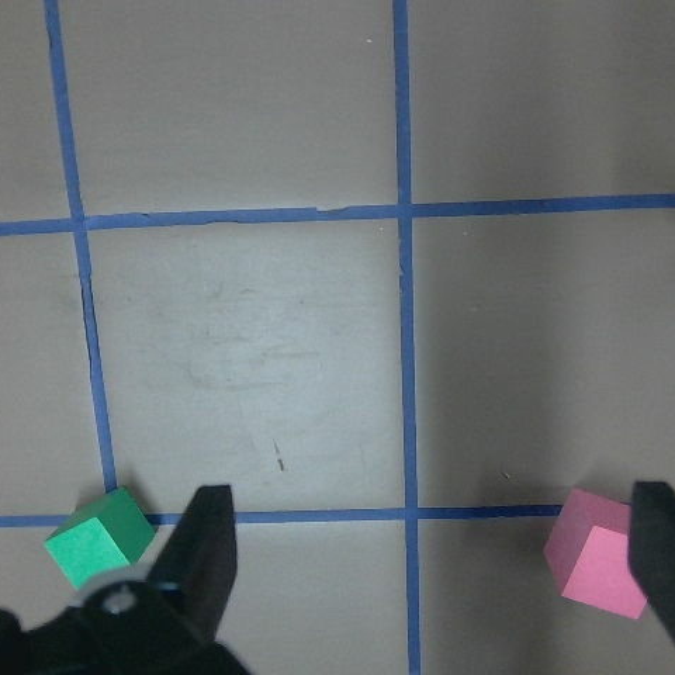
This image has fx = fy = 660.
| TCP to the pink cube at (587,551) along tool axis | 0.276 m |
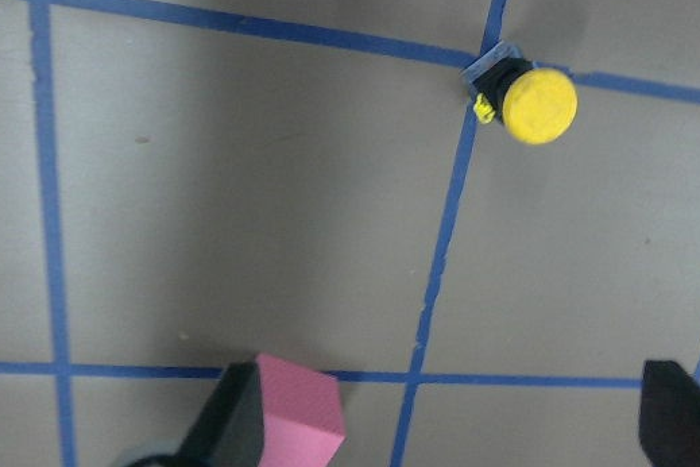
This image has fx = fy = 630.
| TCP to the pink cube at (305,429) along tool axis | 0.210 m |
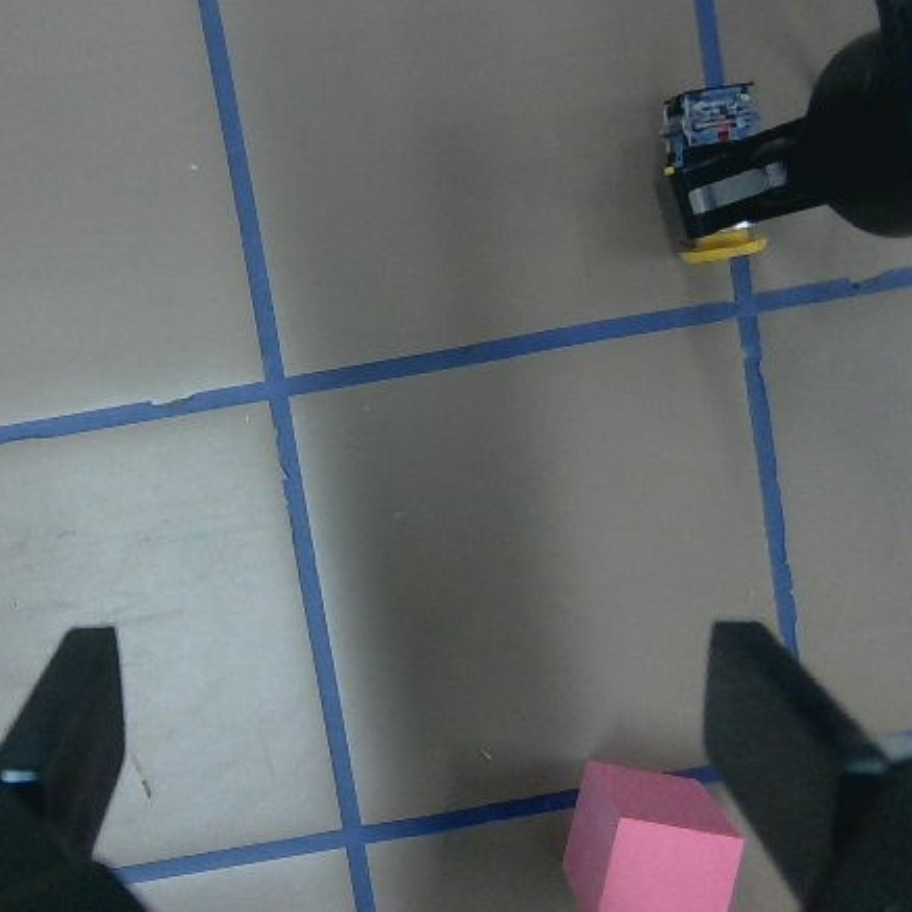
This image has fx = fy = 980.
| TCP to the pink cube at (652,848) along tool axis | 0.252 m |
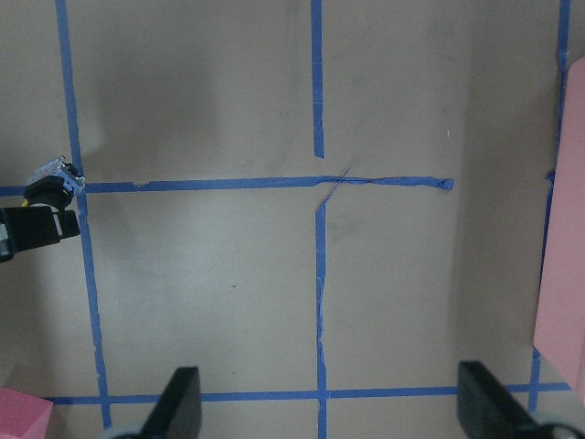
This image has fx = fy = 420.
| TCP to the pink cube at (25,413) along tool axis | 0.274 m |
